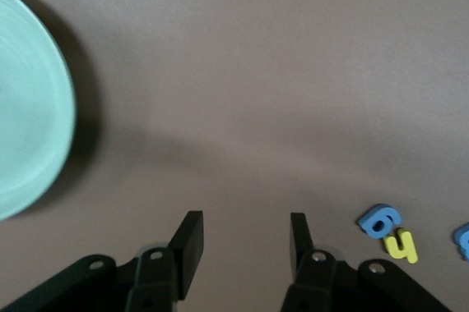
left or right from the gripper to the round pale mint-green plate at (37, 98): Left
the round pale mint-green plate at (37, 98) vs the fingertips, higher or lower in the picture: Higher
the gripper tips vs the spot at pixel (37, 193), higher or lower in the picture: Lower
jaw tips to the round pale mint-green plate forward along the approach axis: 0.095 m
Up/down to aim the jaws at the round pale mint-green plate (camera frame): Up
